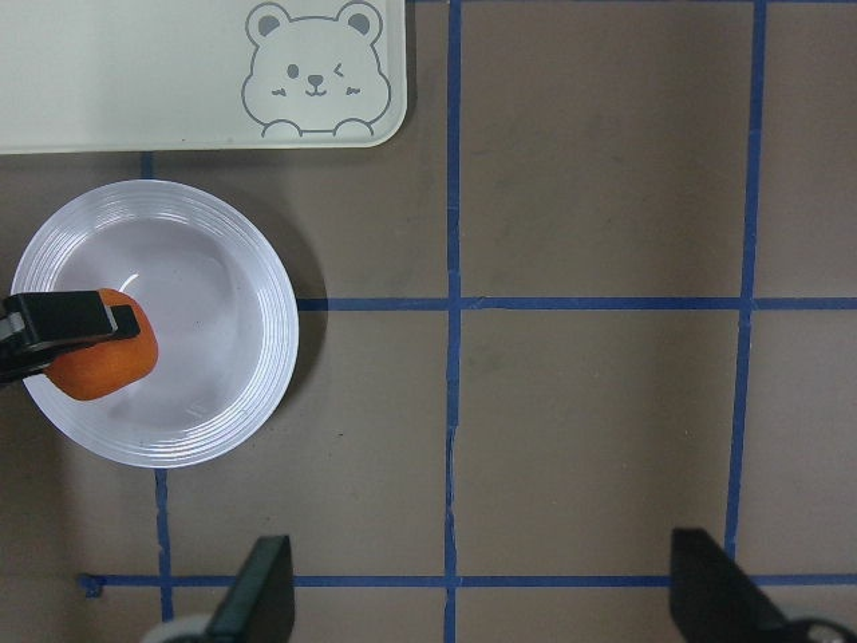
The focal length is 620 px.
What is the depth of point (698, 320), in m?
0.503
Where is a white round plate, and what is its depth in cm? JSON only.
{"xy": [162, 241], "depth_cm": 47.6}
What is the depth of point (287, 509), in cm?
52.0
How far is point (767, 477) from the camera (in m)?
0.519
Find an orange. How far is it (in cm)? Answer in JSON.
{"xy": [87, 374], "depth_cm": 39.9}
